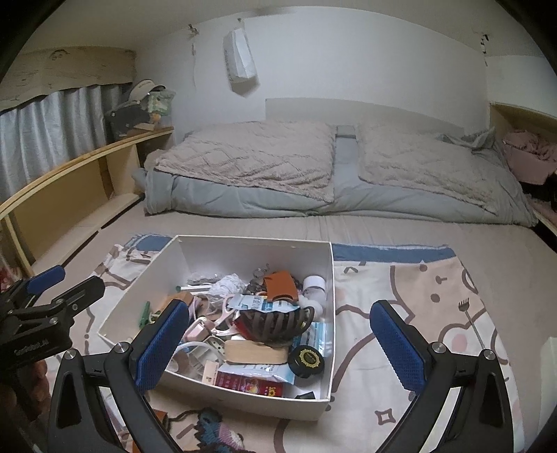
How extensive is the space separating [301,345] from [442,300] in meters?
0.33

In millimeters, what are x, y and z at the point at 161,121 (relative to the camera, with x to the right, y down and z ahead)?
(-645, -638, 905)

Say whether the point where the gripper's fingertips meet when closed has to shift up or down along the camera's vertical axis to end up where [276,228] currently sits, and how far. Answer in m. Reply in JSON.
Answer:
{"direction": "up", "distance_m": 0.072}

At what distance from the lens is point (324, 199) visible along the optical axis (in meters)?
0.70

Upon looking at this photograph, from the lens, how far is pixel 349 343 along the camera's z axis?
12.18 inches

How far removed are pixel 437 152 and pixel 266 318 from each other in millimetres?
941

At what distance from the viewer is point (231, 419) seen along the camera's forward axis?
8.25 inches

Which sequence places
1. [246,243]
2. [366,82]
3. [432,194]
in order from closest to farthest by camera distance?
1. [246,243]
2. [432,194]
3. [366,82]

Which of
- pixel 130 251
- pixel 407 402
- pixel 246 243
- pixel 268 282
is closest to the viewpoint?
pixel 407 402

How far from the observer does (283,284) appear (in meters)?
0.34

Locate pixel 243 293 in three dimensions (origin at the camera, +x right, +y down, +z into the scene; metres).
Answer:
(-0.069, 0.099, 0.388)

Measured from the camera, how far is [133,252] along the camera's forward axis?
1.615 feet

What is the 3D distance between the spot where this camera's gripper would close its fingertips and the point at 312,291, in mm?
251

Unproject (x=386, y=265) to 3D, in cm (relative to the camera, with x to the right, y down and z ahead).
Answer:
(23.3, 5.6, 42.9)

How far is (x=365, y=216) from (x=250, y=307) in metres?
0.57

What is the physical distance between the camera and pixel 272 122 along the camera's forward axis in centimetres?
90.1

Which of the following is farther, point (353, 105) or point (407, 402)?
point (353, 105)

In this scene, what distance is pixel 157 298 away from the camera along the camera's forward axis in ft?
1.13

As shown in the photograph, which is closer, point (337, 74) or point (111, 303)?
point (111, 303)

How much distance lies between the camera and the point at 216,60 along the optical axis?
80.9cm

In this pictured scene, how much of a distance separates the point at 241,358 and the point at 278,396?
0.07m

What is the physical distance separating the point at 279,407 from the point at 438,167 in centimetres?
91.3

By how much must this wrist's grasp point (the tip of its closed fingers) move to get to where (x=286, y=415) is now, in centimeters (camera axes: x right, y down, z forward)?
(0.6, 17.2, 6.4)

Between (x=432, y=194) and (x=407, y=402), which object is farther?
(x=432, y=194)

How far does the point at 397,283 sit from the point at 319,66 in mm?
1029

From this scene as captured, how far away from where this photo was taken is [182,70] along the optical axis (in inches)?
33.13

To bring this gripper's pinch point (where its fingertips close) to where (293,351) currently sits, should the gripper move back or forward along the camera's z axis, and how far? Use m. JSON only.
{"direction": "forward", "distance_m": 0.130}
